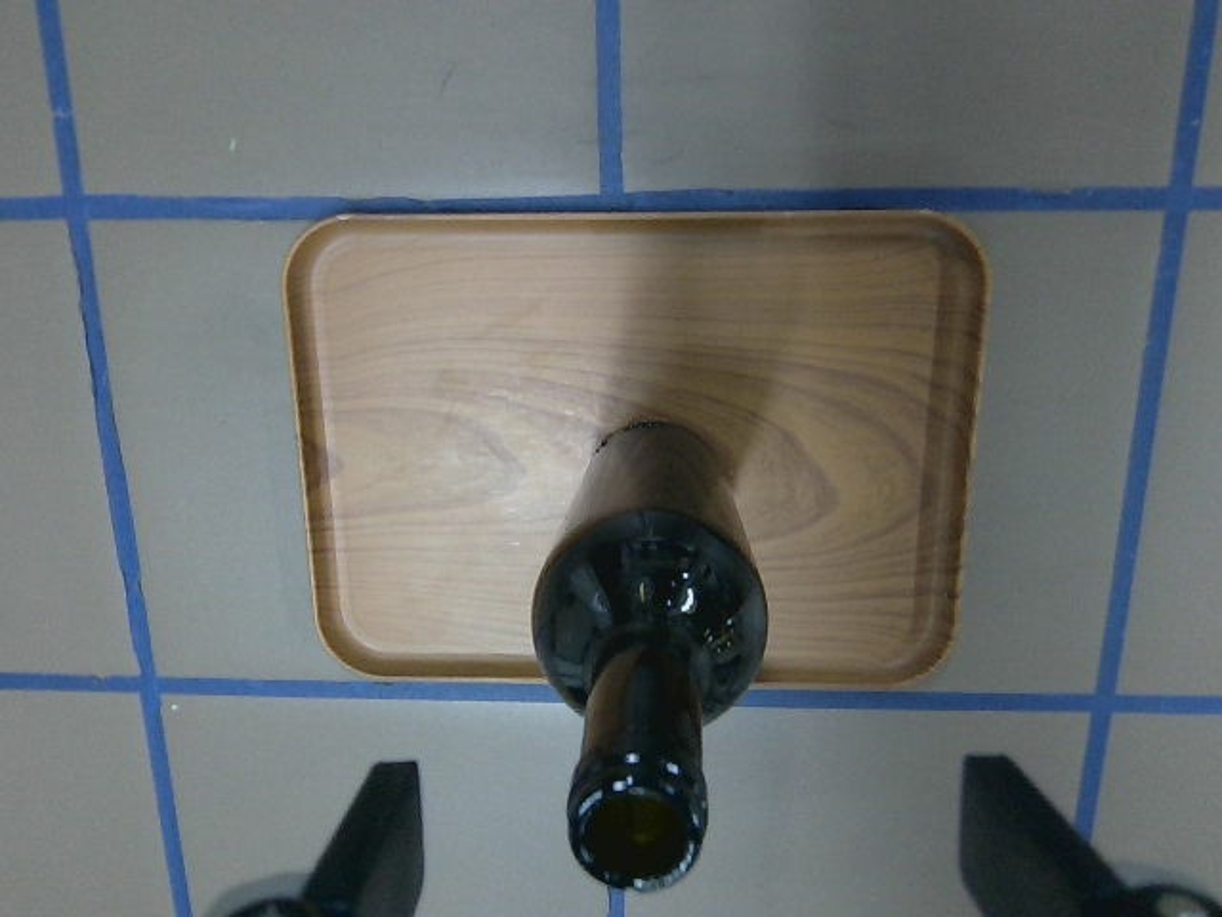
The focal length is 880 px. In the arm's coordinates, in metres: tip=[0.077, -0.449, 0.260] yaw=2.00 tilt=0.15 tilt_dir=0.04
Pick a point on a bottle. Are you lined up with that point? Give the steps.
Bottle: pixel (652, 610)
Spot straight below the gripper: (678, 598)
Offset right in the picture ≈ -0.008 m
Offset up in the picture ≈ -0.002 m
Picture right, in the arm's axes = (cos(yaw), sin(yaw)) = (cos(2.00), sin(2.00)) = (-0.416, 0.909)
Picture up, in the arm's axes = (-sin(yaw), cos(yaw)) = (-0.909, -0.416)
Move = offset right × picture right + offset up × picture up = -0.008 × (-0.416, 0.909) + (-0.002) × (-0.909, -0.416) = (0.005, -0.006) m
Target = tip + move = (0.077, -0.449) + (0.005, -0.006) = (0.082, -0.455) m
Length of the move = √(0.005² + (-0.006)²) = 0.008 m
Lined up (within 0.02 m)? 0.008 < 0.02, so yes
